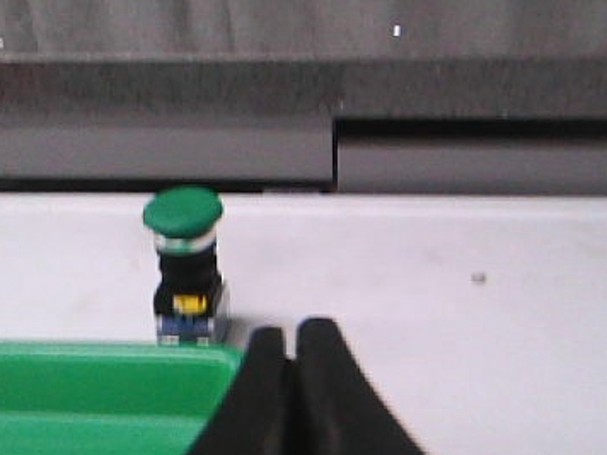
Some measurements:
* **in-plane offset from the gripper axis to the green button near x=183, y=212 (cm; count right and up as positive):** -5.3, -8.9
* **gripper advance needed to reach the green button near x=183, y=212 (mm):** 257
